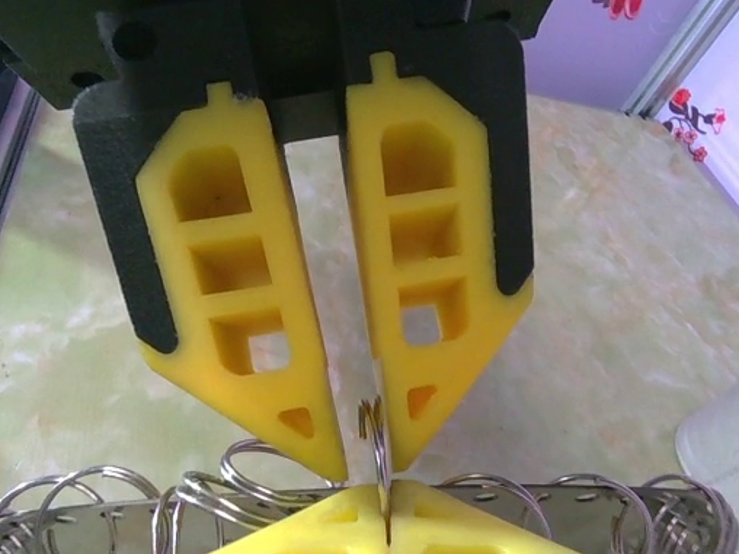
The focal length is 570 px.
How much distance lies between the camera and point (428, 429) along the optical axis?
0.091 meters

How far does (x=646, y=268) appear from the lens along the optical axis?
517 millimetres

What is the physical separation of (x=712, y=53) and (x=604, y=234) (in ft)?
1.299

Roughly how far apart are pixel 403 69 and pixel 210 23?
0.028 meters

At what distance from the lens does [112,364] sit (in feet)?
0.986

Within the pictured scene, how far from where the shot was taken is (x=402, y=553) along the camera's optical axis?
6.8 centimetres

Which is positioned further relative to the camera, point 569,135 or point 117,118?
point 569,135

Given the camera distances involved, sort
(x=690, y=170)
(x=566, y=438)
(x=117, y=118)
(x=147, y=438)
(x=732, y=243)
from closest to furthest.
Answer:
(x=117, y=118), (x=147, y=438), (x=566, y=438), (x=732, y=243), (x=690, y=170)

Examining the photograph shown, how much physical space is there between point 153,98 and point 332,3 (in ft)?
0.108

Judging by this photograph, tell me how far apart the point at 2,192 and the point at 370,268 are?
35.9cm

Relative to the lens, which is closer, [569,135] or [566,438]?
[566,438]

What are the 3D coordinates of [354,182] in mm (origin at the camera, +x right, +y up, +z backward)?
(-2, 14, -87)

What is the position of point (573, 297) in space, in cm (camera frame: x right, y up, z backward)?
(16.5, -1.7, -45.5)

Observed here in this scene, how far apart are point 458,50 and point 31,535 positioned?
129 mm

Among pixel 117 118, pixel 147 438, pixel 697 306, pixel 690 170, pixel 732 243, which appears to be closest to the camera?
pixel 117 118

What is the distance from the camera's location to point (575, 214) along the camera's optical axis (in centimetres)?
53.7

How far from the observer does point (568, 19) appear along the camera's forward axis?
2.344 ft

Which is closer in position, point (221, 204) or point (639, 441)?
point (221, 204)

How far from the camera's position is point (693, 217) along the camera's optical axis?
2.000 feet

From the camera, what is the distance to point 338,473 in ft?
0.301

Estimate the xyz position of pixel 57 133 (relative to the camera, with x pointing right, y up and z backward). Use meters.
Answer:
(-0.220, 0.101, -0.401)

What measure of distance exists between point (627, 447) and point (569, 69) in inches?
22.53

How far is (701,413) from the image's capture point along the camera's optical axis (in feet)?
1.230
